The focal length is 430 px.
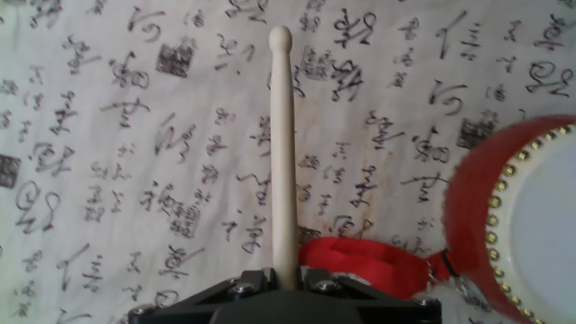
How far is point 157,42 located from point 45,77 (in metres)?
0.106

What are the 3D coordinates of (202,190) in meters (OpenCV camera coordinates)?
(-0.079, 0.026, 0.400)

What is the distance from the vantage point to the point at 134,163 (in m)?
0.400

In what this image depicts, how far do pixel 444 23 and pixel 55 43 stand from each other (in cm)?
35.7

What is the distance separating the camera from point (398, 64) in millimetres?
398

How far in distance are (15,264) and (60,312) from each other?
0.060 metres

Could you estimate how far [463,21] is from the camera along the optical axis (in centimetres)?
39.7

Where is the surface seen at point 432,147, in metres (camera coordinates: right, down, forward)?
(0.133, -0.014, 0.398)

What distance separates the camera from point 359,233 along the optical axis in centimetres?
39.9

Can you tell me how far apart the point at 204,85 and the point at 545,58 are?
315 millimetres

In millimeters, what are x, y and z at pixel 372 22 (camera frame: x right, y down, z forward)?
(77, -129, 398)

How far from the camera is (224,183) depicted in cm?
40.0

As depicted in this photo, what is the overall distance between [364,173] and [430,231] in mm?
81

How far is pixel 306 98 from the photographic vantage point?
397 mm

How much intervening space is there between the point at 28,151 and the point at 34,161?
0.40 inches

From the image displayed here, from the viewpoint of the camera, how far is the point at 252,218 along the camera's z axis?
0.400 metres

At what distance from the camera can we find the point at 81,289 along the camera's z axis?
1.315ft

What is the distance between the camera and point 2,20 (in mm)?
401
